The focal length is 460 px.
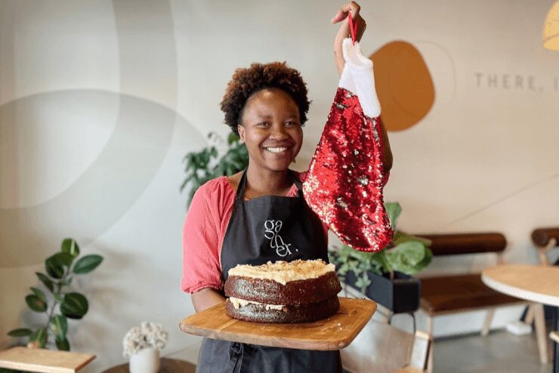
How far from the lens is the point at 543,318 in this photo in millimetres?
3914

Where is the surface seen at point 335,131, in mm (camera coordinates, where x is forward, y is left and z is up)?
(1340, -165, 160)

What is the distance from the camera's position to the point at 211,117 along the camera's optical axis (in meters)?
3.26

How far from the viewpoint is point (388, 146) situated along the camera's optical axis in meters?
1.32

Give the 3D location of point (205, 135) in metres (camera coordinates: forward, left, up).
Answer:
(3.26, 0.52, 0.36)

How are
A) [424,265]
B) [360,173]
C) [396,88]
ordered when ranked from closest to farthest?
[360,173], [424,265], [396,88]

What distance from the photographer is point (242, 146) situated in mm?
2918

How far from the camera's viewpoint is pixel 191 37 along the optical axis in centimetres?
316

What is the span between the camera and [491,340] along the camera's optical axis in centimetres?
426

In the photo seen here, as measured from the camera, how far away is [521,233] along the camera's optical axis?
4520 millimetres

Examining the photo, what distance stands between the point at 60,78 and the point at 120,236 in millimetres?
1083

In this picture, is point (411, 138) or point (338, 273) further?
point (411, 138)

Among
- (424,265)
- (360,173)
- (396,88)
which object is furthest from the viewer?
(396,88)

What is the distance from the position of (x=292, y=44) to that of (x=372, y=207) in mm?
2439

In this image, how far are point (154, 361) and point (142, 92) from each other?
1.69m

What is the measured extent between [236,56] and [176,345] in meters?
2.13

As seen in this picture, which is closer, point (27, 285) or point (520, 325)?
point (27, 285)

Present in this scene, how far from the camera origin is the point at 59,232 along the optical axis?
2953 mm

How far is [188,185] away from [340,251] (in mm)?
1142

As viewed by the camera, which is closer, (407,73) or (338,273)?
(338,273)

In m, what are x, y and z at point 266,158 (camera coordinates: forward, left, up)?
(1.36, 0.04, 0.08)

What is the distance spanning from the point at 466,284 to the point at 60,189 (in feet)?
10.6

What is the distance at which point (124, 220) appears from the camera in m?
3.09
